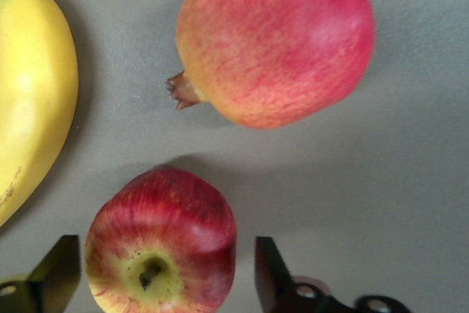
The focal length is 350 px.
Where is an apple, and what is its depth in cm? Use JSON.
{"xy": [160, 250], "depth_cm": 14.3}
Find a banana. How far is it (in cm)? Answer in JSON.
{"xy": [5, 119], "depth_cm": 17.3}
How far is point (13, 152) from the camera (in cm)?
17.5
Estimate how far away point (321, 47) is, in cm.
11.5
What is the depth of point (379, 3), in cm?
17.4
